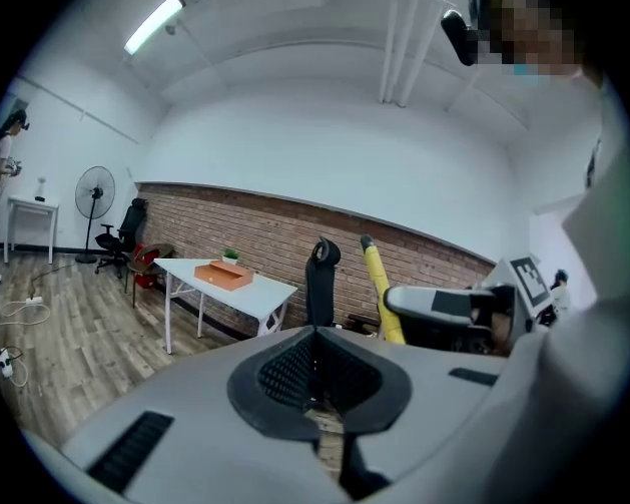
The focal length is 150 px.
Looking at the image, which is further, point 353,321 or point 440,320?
point 353,321

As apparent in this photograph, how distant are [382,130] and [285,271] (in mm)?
1616

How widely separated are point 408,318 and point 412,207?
4.259ft

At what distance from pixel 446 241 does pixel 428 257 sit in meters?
0.210

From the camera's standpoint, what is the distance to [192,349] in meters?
0.969

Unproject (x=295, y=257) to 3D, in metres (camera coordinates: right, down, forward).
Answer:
(-0.166, 0.044, 1.313)

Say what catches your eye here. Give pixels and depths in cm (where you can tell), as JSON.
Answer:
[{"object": "flat orange box", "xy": [225, 277]}, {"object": "knife", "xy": [380, 291], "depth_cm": 14.7}]

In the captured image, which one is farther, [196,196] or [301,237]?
[196,196]

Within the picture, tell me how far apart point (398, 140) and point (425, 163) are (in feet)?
1.093

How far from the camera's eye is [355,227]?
50.20 inches

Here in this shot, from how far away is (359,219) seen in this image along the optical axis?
1.275 metres

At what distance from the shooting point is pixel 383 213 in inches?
44.59

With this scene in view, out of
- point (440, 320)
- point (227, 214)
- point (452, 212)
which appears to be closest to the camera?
point (440, 320)

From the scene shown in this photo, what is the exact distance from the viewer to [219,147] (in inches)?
52.32

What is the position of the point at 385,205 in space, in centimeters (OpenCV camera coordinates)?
(56.6, -37.3, 113.3)

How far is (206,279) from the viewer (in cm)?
66.7

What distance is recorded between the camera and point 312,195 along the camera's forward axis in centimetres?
119.0

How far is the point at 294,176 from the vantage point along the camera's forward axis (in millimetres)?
1213
